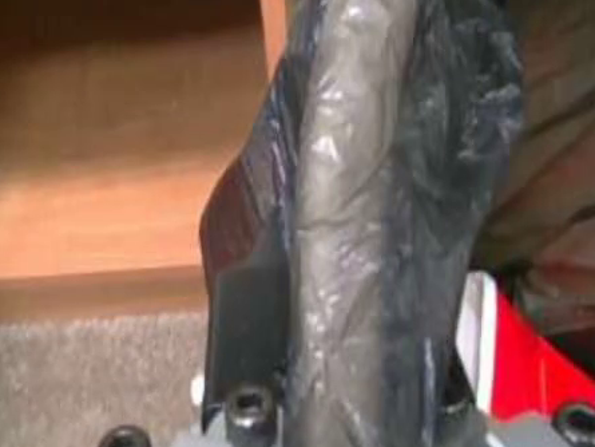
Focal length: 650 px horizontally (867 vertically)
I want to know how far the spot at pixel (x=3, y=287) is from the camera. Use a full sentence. Along the camera's viewing axis, the spot at pixel (x=3, y=287) is 49.1 centimetres out.
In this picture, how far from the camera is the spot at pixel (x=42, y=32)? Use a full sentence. The spot at pixel (x=42, y=32) appears at a camera distance of 60.3 centimetres.
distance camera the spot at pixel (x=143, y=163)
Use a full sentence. Looking through the camera, the spot at pixel (x=143, y=163) is about 52.6 centimetres away.
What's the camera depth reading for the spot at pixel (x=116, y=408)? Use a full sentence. From the lens, the spot at pixel (x=116, y=408) is about 50.3 centimetres away.
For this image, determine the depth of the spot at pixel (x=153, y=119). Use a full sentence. The spot at pixel (x=153, y=119) is at a depth of 54.7 centimetres.
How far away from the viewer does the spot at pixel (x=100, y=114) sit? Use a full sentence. In camera coordinates, the spot at pixel (x=100, y=114) has a depth of 55.2 centimetres.
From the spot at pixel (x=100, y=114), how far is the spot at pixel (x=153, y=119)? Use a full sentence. Between the spot at pixel (x=100, y=114) and the spot at pixel (x=153, y=119), the distance is 4.7 centimetres.
